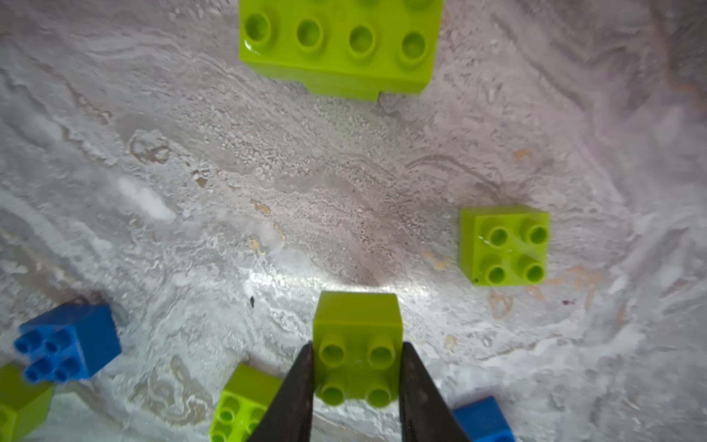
measured depth of the small green brick at 357,322 - 8.6 centimetres
the small green brick at 357,322 to pixel 119,346 dist - 16.6 centimetres
camera-to-pixel 346,324 distance - 8.5 centimetres
camera-to-pixel 380,23 distance - 7.7 centimetres
nearer the camera, pixel 119,346 or pixel 529,200 - pixel 529,200
pixel 309,133 to pixel 529,200 straight line - 11.5 centimetres
camera-to-pixel 451,21 distance - 11.0 centimetres
